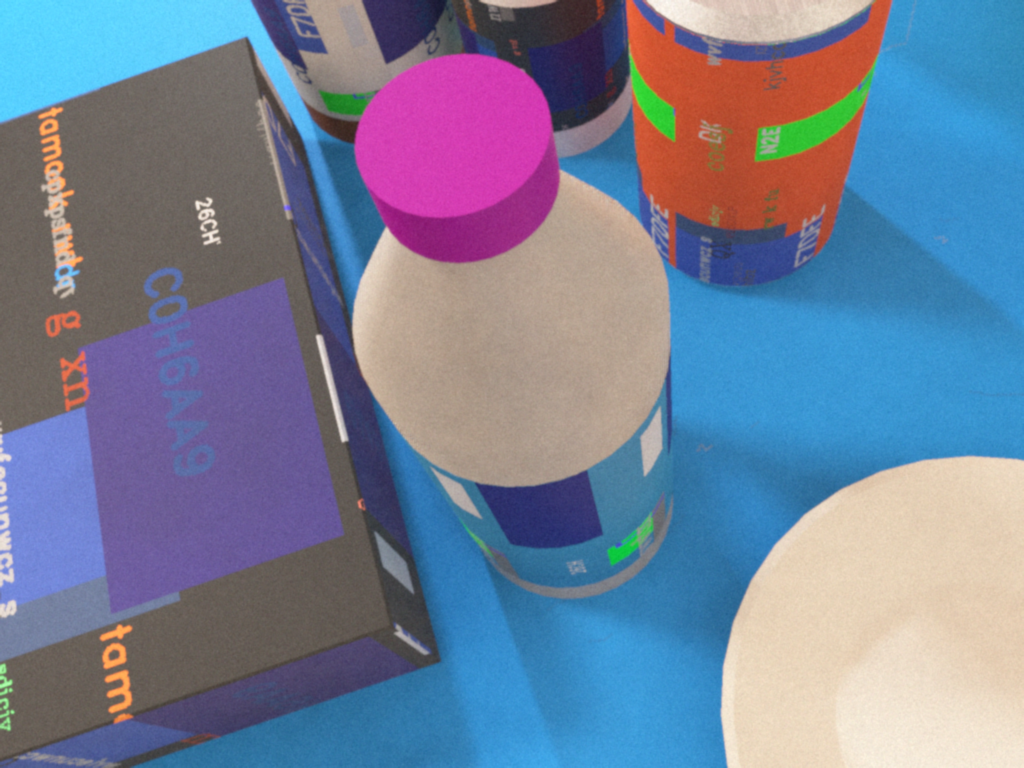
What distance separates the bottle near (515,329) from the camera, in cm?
17.2
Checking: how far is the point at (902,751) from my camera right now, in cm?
27.0
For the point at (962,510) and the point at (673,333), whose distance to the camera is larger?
point at (673,333)
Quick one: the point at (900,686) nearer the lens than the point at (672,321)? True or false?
True
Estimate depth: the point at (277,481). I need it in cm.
27.1
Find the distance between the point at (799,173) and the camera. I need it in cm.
27.8
